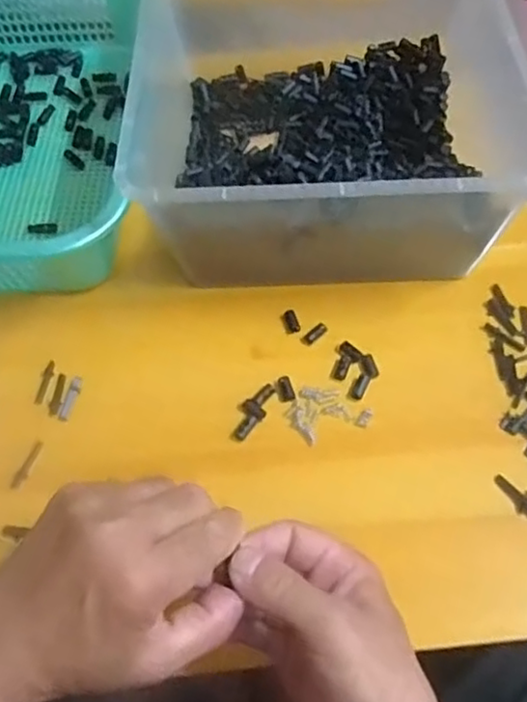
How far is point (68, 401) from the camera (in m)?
0.495
